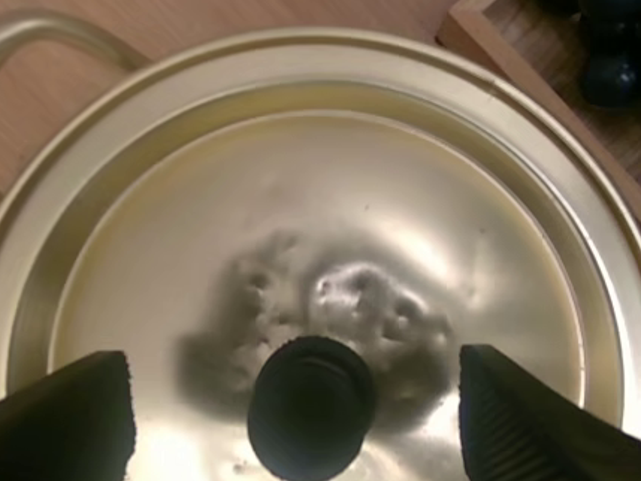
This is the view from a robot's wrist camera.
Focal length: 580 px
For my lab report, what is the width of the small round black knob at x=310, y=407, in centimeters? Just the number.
2.4

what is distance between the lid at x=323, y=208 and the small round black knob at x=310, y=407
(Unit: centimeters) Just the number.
4.8

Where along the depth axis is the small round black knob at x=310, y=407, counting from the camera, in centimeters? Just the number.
11.2

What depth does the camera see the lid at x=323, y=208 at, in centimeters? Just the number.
14.0

